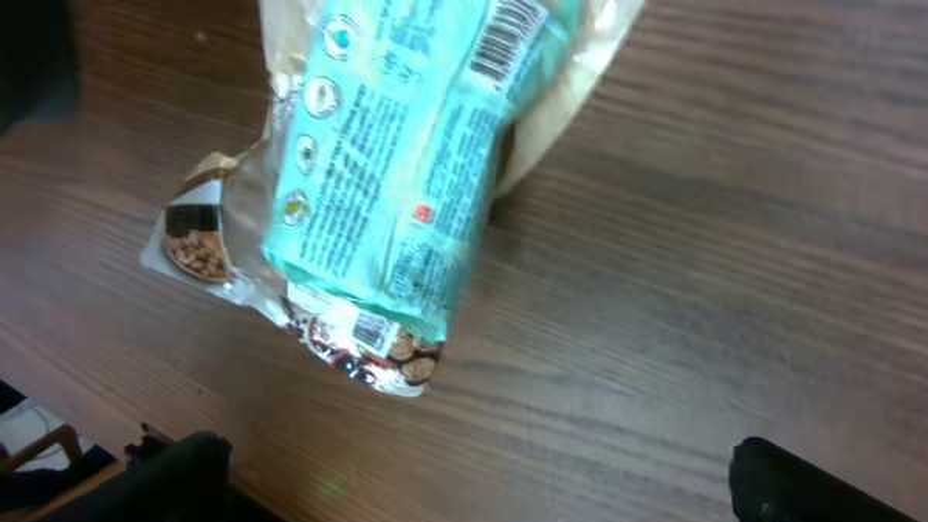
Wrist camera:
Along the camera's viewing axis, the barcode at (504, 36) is 15 cm out.
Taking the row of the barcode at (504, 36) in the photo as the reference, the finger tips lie below it.
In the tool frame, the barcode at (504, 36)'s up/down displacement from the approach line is 7 cm up.
